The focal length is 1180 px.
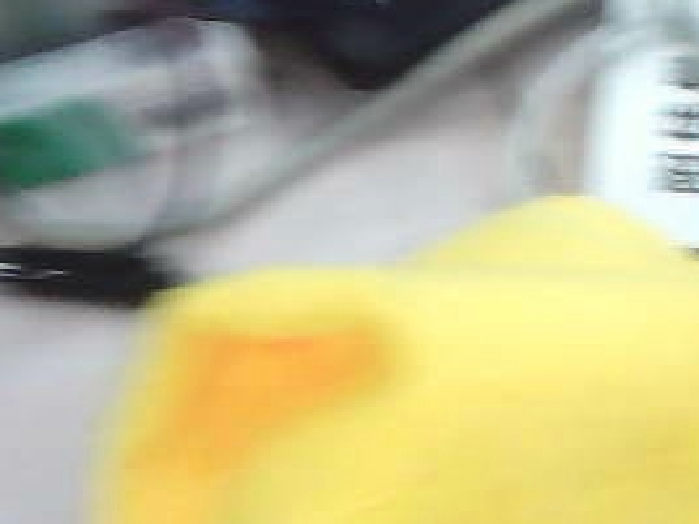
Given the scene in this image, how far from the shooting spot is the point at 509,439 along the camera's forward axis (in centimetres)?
16.1

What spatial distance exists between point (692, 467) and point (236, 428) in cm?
6.8

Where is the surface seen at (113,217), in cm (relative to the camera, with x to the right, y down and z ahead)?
(-6.1, -1.1, 32.6)

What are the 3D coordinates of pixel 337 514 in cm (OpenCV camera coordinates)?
(-0.2, 3.4, 15.8)

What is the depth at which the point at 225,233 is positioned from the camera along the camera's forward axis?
0.322 metres

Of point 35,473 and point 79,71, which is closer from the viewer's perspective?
point 35,473

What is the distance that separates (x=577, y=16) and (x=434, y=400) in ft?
0.700

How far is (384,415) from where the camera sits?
158 mm

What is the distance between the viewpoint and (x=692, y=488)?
6.78 inches

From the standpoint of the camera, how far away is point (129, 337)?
307mm

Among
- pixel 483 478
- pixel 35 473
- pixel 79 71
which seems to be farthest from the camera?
pixel 79 71

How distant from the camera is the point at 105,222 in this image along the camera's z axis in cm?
32.5

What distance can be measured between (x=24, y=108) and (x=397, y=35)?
9.8 cm

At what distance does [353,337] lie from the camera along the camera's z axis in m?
0.163

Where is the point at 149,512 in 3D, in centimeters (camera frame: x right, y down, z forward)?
(-3.0, 3.8, 17.9)

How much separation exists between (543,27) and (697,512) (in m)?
0.203

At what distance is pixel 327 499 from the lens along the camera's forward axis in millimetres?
159

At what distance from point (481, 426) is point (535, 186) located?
0.167m

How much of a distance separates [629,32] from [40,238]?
0.533 ft

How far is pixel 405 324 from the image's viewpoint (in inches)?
6.32

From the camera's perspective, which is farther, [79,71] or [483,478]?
[79,71]

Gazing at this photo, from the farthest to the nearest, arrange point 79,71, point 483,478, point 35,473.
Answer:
point 79,71
point 35,473
point 483,478
